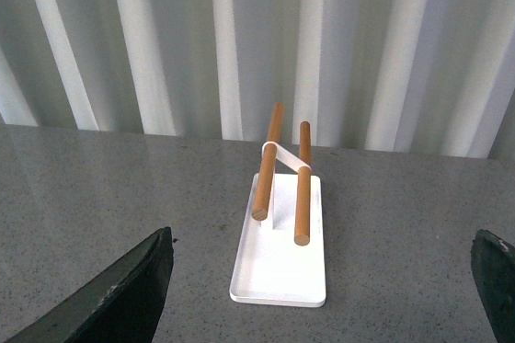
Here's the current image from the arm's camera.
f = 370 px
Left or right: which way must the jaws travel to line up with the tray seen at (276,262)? Left.
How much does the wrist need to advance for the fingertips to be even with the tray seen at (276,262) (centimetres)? Approximately 25.7 centimetres.
